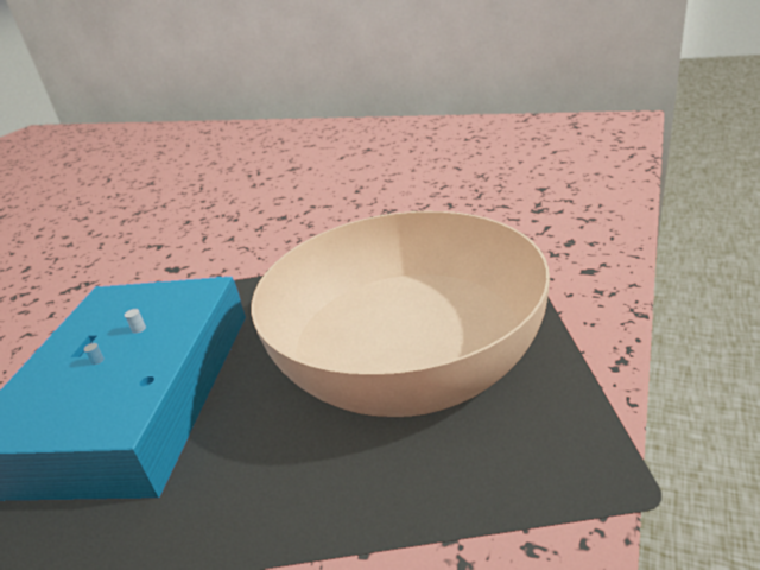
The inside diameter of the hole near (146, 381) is 0.7 centimetres.
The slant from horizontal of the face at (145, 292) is 0 deg.
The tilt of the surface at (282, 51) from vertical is 0 deg.
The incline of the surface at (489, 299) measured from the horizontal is 0 deg.
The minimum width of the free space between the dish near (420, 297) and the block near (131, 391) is 2.9 centimetres.
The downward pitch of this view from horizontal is 32 deg.
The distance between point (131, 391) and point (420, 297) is 15.5 centimetres.
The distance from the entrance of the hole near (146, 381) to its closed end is 0.4 centimetres.
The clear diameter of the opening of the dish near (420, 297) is 14.0 centimetres.
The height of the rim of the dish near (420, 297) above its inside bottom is 3.5 centimetres.
